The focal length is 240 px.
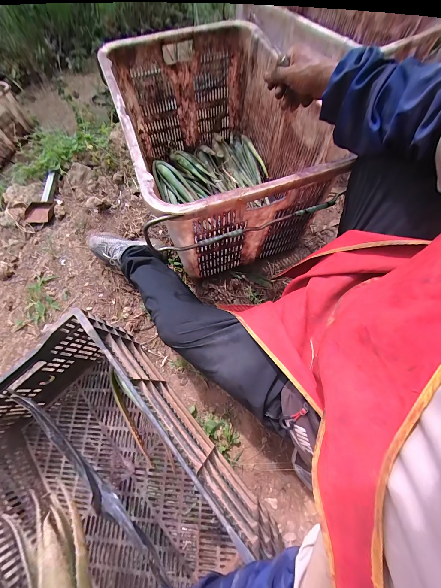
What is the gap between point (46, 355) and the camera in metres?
0.503

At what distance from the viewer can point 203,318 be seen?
1.568ft

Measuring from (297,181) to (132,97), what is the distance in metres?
0.593

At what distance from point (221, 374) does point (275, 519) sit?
350 mm

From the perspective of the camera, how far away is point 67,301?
28.37 inches

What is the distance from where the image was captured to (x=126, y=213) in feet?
2.761

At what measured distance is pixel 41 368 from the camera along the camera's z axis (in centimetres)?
51.9

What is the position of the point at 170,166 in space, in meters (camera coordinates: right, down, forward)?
(-0.160, -0.404, 0.776)

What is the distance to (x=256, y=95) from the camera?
0.688 metres

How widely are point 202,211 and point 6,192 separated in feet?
2.765

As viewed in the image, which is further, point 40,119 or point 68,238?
point 40,119

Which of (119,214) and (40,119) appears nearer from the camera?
(119,214)

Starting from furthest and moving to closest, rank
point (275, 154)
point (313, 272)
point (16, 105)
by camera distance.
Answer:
point (16, 105), point (275, 154), point (313, 272)

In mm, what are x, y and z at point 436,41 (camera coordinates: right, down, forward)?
(570, -664, 644)

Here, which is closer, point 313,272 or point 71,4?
point 313,272

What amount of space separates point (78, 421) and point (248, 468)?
0.416 metres

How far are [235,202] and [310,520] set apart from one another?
664 mm

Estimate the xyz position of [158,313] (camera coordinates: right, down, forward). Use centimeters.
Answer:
(-13.3, 4.3, 52.5)

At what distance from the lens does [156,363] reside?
2.185 feet

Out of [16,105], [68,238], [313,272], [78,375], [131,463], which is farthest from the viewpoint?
[16,105]

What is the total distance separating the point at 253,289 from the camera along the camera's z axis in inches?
29.00

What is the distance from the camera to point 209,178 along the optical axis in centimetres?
78.7

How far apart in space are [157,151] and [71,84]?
1161 millimetres
